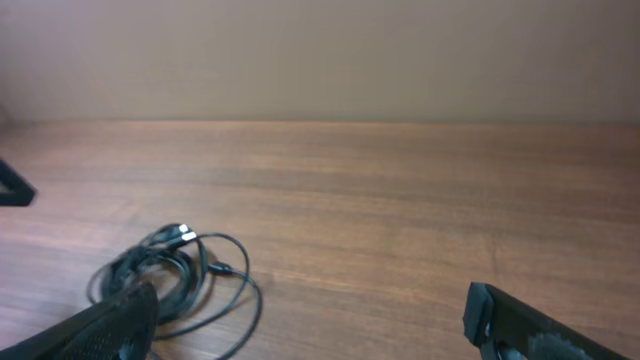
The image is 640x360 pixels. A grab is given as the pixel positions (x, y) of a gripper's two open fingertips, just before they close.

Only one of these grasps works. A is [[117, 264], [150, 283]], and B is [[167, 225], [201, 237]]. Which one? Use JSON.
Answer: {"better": "A", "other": "slips"}

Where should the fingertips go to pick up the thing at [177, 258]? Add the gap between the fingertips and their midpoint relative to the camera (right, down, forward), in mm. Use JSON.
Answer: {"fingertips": [[159, 285], [200, 229]], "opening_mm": 82, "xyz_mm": [-148, 83, 354]}

